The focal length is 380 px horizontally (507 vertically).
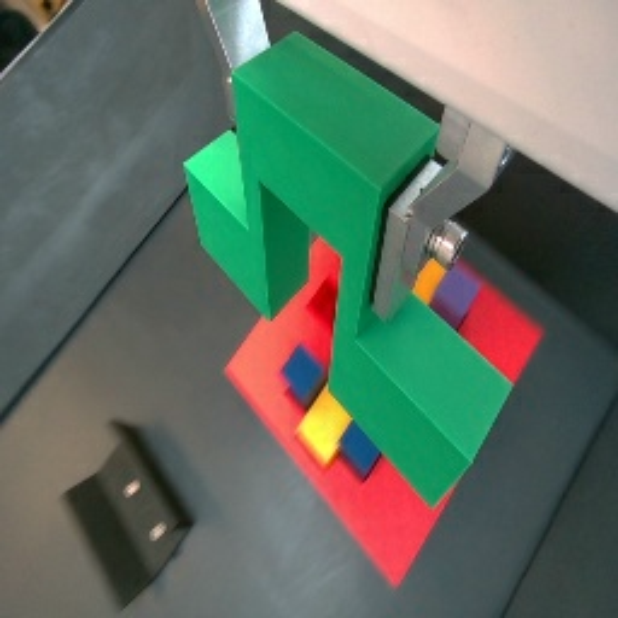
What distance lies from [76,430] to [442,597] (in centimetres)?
44.9

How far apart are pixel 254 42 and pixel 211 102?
44.6 centimetres

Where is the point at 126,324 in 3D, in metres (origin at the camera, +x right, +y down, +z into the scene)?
(-0.235, 0.016, 0.502)

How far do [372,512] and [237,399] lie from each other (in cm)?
18.7

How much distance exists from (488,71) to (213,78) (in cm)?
54.2

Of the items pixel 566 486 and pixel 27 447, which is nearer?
pixel 566 486

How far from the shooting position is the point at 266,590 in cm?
39.3

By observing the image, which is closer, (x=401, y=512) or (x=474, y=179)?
(x=474, y=179)

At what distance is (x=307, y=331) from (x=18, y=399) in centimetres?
40.3

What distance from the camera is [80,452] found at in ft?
1.52

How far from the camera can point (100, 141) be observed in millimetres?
490

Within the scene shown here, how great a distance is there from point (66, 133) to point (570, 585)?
2.155 feet

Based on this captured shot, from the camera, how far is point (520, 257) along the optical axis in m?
0.43

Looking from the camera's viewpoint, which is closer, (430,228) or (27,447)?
(430,228)

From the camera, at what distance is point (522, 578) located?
14.23 inches

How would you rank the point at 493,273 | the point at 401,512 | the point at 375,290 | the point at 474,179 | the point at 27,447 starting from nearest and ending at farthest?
the point at 474,179 < the point at 375,290 < the point at 401,512 < the point at 493,273 < the point at 27,447

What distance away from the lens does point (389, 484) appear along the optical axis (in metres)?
0.35

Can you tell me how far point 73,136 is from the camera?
0.48m

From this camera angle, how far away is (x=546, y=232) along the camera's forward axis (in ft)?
1.28

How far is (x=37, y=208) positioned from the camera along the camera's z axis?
0.47 m

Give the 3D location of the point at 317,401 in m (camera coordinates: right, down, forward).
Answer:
(0.014, 0.066, 0.354)

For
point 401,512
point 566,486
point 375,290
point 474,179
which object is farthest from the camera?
point 566,486

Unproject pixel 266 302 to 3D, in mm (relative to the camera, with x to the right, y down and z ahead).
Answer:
(-18, -2, 188)
